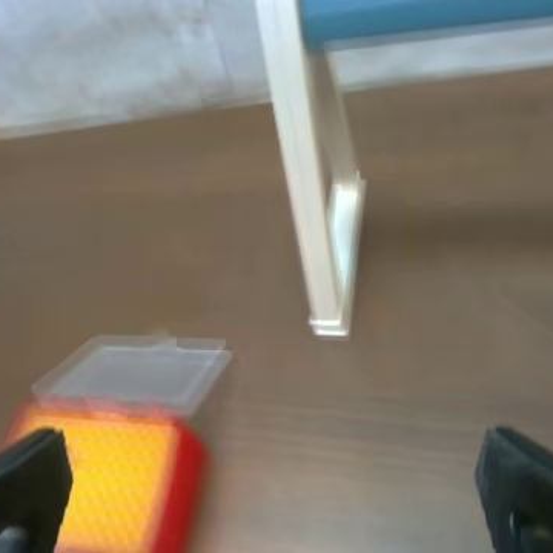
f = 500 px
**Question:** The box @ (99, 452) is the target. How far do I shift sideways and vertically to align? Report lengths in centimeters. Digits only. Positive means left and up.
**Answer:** [+12, -18]

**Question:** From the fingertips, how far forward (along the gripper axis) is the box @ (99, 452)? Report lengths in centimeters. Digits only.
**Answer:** 16

